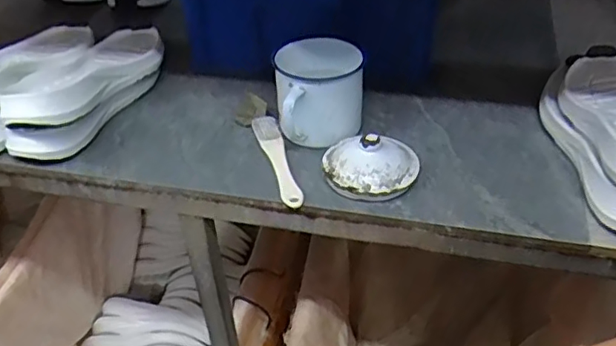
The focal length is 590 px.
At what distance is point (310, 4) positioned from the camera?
72.6 cm

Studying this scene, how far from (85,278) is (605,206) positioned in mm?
1062

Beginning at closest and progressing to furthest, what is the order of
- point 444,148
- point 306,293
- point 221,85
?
point 444,148 < point 221,85 < point 306,293

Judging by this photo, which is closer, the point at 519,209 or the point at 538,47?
the point at 519,209

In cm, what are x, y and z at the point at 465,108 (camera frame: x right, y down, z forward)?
(19.9, -8.1, 74.2)

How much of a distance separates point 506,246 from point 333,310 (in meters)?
0.467

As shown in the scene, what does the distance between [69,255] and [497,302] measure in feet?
2.800

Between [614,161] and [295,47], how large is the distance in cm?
36.6

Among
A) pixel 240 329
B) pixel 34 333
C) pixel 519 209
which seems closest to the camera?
pixel 519 209

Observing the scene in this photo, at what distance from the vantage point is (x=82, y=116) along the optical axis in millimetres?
666

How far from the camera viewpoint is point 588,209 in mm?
588

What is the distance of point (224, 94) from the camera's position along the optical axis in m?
0.798

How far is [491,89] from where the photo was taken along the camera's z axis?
35.48 inches

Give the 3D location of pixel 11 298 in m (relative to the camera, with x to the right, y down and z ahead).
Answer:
(-0.544, 0.230, 1.080)

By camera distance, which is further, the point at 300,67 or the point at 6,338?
the point at 6,338

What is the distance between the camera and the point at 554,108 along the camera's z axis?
2.230 feet

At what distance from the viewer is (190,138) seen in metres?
0.708

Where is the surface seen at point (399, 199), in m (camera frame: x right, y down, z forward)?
(0.094, 0.027, 0.605)

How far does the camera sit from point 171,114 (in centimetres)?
75.5

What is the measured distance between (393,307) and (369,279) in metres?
0.091

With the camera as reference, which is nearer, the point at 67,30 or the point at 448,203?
the point at 448,203

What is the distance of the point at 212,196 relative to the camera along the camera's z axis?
2.082ft

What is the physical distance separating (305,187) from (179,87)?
27.8cm
